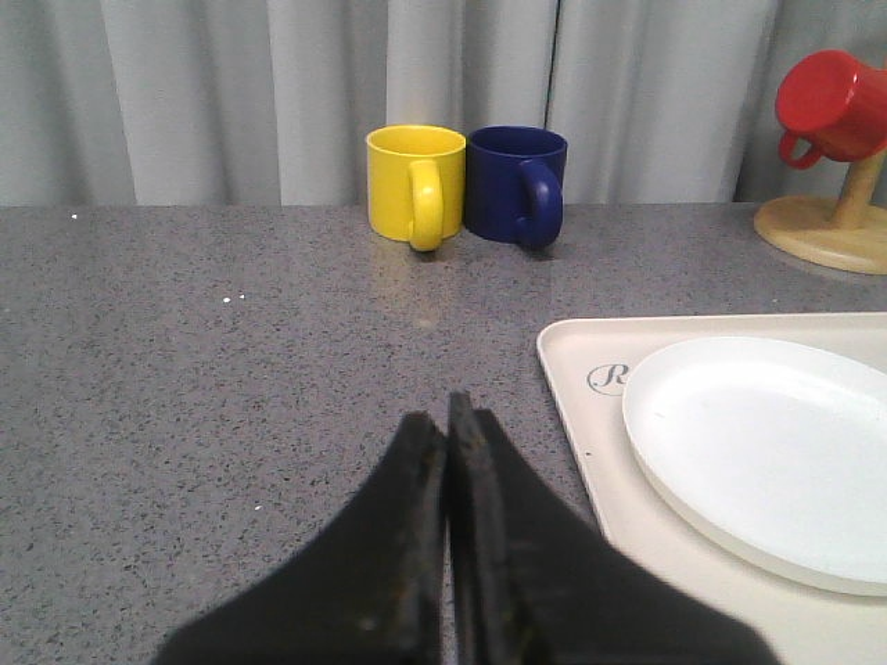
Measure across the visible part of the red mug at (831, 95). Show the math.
Actual size ≈ 8.3 cm
Edges: (831, 50), (831, 158)
Size in the image = 158 - 50 = 108 px
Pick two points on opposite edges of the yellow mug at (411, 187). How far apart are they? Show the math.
Actual size ≈ 8.4 cm
Edges: (367, 187), (463, 187)
Size in the image = 463 - 367 = 96 px
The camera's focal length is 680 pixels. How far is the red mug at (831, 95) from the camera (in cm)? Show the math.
Distance from the camera = focal length × actual size / size in the image = 680 × 8.3 / 108 = 52.3 cm
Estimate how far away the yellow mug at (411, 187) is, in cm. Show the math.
Distance from the camera = focal length × actual size / size in the image = 680 × 8.4 / 96 = 59.5 cm
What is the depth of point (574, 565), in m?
0.071
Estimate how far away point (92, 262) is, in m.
0.554
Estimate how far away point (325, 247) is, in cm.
58.9
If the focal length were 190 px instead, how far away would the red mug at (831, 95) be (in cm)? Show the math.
Distance from the camera = focal length × actual size / size in the image = 190 × 8.3 / 108 = 14.6 cm
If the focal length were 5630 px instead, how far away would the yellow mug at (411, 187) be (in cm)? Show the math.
Distance from the camera = focal length × actual size / size in the image = 5630 × 8.4 / 96 = 492.6 cm
